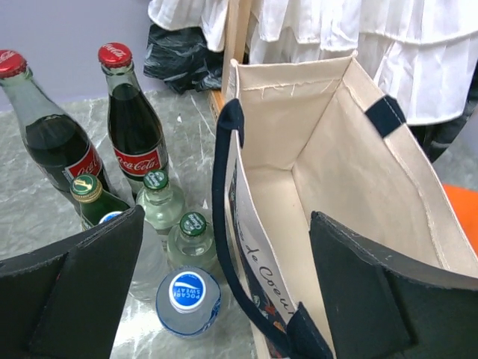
If you crop this photo from the bottom edge upward, is the blue-capped bottle near x=188, y=298 the last of the two to be cut away, compared with the dark green bottle near x=98, y=203? Answer: No.
To guide a person at the camera from the dark green bottle near x=98, y=203 to the blue-capped bottle near x=188, y=298, do I say go right or left? Answer: Right.
Which of the dark green bottle near x=98, y=203 or the blue-capped bottle near x=188, y=298 survives longer if the picture is cropped upward from its bottom? Answer: The dark green bottle.
Turning the photo upside down by flipping it top to bottom, on which side would the dark green bottle near x=98, y=203 appear, right or left? Answer: Left.
